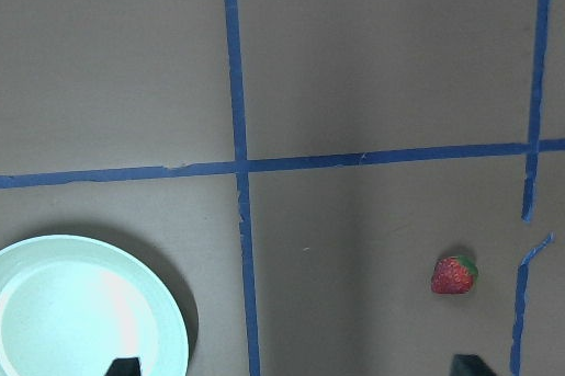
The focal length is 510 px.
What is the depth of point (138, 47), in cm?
39.2
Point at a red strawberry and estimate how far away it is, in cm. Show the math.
Pixel: (454, 275)
Edges: (454, 257), (454, 293)
Size in pixels = 293 - 257 = 36 px
Actual size ≈ 3.0 cm
Distance = focal length × actual size / size in pixels = 510 × 3.0 / 36 = 42.5 cm
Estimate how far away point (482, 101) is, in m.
0.41
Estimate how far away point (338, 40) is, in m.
0.39
